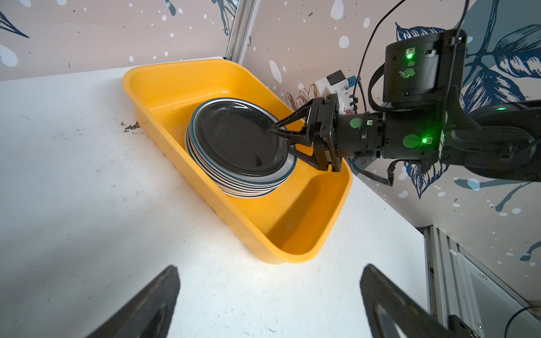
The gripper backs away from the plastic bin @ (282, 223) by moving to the left.
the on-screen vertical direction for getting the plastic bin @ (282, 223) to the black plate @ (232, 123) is up
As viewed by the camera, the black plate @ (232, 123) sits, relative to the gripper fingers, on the left.
